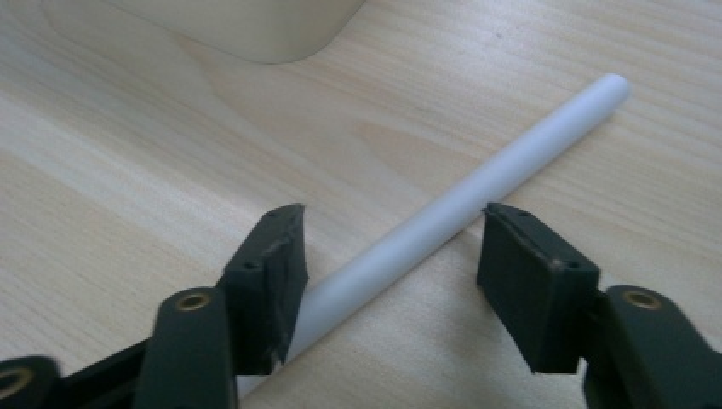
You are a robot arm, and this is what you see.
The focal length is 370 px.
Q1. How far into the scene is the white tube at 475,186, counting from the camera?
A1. 115 millimetres.

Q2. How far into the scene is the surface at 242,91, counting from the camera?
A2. 137 millimetres.

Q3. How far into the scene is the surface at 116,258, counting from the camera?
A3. 112 millimetres.

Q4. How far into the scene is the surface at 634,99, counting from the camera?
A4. 135 millimetres.

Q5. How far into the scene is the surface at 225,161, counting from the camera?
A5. 125 millimetres.

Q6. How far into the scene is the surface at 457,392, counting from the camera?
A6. 97 millimetres.

